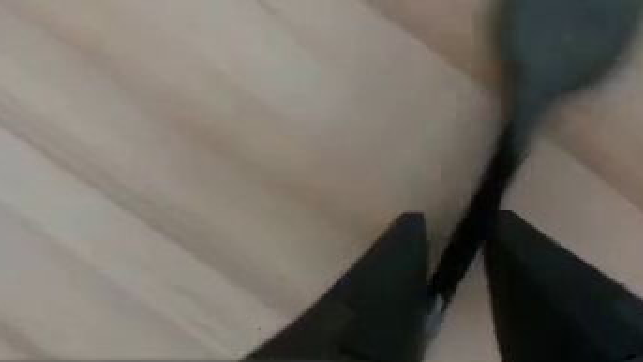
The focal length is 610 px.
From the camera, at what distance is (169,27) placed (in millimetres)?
101

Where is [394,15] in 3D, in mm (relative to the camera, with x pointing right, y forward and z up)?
(12, 94, 26)

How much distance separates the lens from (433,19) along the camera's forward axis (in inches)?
3.66

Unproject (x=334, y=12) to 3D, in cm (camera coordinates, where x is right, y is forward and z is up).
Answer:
(0.2, 9.5, 2.7)

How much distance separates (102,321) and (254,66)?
55 millimetres

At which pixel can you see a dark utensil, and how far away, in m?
[552,23], 0.086 m

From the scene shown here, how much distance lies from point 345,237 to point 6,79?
0.063 meters

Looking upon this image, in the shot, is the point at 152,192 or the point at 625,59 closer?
the point at 625,59

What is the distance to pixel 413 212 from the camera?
3.99 inches

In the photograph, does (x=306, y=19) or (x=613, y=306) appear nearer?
(x=613, y=306)

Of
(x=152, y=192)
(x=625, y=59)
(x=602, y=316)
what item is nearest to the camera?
(x=602, y=316)

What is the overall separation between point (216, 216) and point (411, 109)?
0.038 meters

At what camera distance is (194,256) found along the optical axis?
0.364ft

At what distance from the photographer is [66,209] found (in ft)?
0.370

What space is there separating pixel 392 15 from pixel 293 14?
0.052ft

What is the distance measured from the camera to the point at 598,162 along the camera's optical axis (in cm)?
9.4

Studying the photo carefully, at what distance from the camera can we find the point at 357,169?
0.102m

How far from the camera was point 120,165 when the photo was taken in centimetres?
10.9
